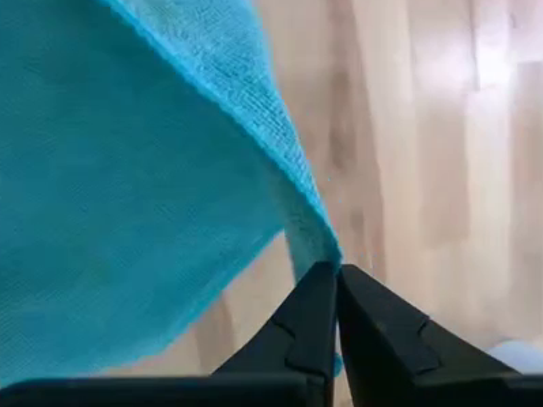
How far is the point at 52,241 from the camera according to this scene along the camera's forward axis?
178 millimetres

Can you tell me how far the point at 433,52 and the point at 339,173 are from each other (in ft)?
0.315

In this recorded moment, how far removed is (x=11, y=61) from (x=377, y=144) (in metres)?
0.176

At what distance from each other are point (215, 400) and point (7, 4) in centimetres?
17.4

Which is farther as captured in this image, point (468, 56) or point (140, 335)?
point (468, 56)

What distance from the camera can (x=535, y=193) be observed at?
32.1 cm

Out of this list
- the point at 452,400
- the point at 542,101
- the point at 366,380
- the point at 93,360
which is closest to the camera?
the point at 452,400

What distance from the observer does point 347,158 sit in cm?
24.3

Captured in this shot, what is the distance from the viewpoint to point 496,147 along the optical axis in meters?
0.294

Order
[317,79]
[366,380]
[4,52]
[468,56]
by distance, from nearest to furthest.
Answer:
[366,380] → [4,52] → [317,79] → [468,56]

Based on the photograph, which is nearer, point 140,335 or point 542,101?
point 140,335

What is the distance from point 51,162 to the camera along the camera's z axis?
0.174m

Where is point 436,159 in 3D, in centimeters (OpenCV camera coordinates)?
(10.4, -2.7, 27.1)

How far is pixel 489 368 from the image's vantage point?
0.192 ft

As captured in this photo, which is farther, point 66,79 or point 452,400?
point 66,79

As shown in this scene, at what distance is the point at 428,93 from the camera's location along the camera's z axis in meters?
0.261

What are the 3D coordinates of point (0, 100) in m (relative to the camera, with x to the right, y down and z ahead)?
(-0.097, -0.037, 0.165)

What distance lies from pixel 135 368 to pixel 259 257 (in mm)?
77

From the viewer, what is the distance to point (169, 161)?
0.186 meters

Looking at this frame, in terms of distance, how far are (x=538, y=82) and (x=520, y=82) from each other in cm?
2.0

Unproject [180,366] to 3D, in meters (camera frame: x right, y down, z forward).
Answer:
(-0.044, 0.080, 0.218)

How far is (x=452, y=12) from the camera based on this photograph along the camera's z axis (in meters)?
0.260

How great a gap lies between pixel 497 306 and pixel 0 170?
322mm
